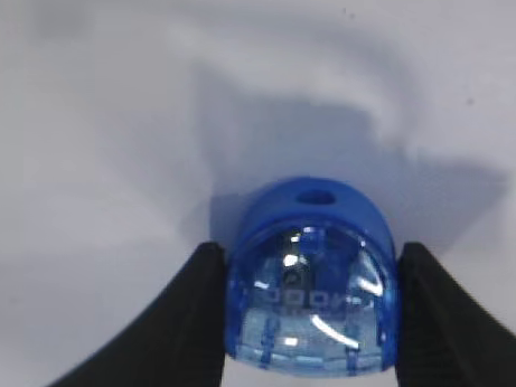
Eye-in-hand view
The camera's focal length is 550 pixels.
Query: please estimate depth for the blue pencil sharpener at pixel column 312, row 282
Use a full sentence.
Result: From the lens, the blue pencil sharpener at pixel column 312, row 282 is about 4.1 inches away.
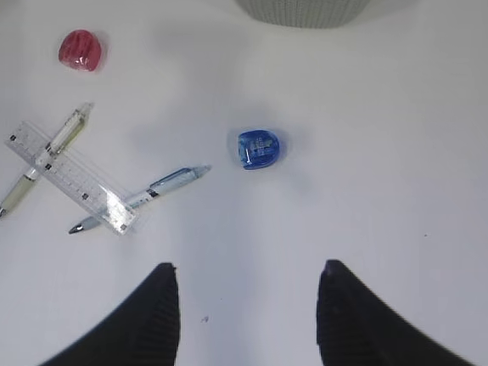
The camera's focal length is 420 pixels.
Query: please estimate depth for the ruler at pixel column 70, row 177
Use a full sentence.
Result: From the lens, the ruler at pixel column 70, row 177 is about 16.9 inches away.
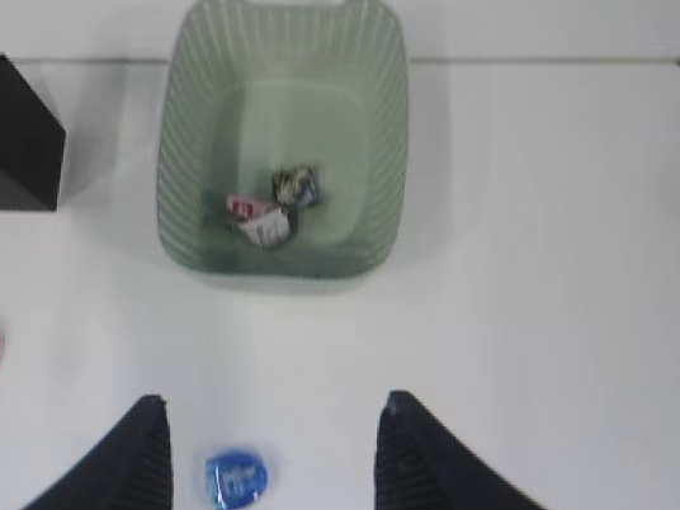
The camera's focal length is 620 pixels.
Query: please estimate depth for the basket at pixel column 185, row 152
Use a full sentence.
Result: From the lens, the basket at pixel column 185, row 152 is about 17.6 inches away.
